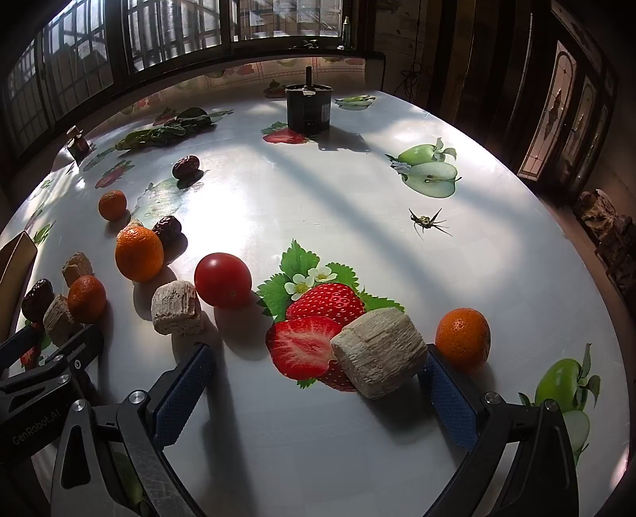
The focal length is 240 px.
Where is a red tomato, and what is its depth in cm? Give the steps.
Position in the image: (222, 277)
Edges: (222, 252), (222, 307)
Apparent span = 307 - 252 = 55 px
True span ≈ 2.7 cm
Distance = focal length * true span / apparent span = 240 * 2.7 / 55 = 11.8 cm
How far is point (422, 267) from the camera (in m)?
0.145
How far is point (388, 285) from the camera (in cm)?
13.6
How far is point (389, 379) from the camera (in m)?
0.081
